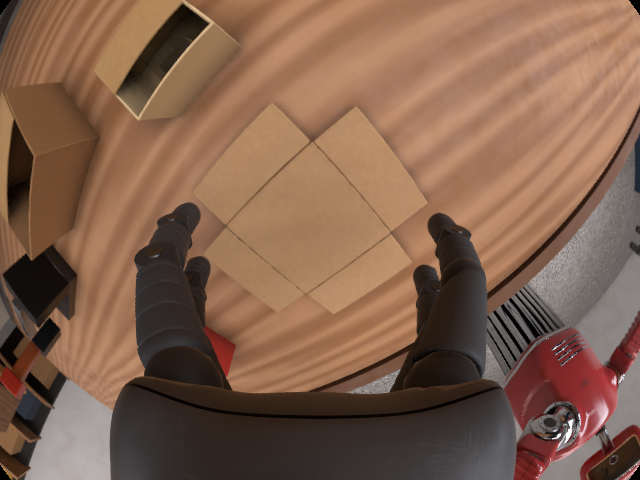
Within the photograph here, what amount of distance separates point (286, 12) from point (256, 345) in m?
0.380

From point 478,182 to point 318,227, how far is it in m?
0.168

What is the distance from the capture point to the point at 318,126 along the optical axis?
173mm

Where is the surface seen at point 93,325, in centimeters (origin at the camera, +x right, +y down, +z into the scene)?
(-48.1, 18.2, 31.1)

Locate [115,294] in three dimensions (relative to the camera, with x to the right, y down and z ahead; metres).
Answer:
(-0.317, 0.085, 0.262)

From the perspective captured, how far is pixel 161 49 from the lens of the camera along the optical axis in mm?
125

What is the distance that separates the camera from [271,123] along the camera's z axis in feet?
0.544

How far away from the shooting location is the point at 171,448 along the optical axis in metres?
0.019

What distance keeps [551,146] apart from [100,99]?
509mm

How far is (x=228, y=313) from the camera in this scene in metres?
0.270

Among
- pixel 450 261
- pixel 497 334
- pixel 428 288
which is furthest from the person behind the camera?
pixel 497 334

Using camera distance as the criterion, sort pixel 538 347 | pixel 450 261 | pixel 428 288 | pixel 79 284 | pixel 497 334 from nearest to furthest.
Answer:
pixel 450 261 → pixel 428 288 → pixel 79 284 → pixel 538 347 → pixel 497 334

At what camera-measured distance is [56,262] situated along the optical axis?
0.701 ft

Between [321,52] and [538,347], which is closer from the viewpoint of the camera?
[321,52]

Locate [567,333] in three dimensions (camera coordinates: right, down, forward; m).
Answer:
(0.719, 0.272, 0.370)

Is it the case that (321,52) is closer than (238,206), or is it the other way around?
(321,52)

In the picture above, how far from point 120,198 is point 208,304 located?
0.546 feet

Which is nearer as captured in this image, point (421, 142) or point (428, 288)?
point (428, 288)

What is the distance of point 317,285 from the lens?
242mm

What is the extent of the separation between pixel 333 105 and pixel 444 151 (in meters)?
0.106

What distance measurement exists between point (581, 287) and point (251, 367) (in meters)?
3.629

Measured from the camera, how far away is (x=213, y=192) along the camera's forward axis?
0.191 metres

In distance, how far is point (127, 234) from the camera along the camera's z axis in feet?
0.703
